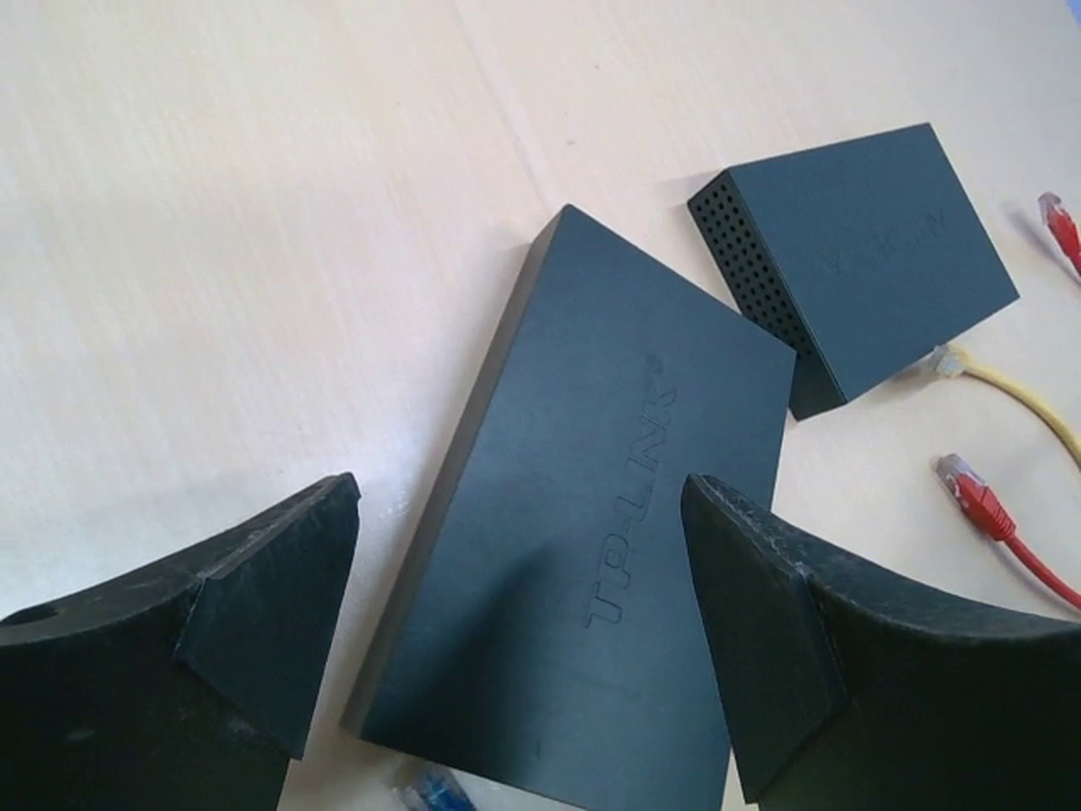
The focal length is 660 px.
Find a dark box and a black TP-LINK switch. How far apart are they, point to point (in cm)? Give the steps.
Dark box: at (537, 663), depth ≈ 16.3 cm
Black TP-LINK switch: at (850, 245), depth ≈ 27.2 cm
Gap across the image ≈ 18.3 cm
Depth gap = 27.2 - 16.3 = 10.9 cm
Total distance = √(gap across the image² + depth gap²) = √(18.3² + 10.9²) = 21.3 cm
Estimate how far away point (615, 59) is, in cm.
27.3
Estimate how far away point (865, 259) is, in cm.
27.4
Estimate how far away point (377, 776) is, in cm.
16.1
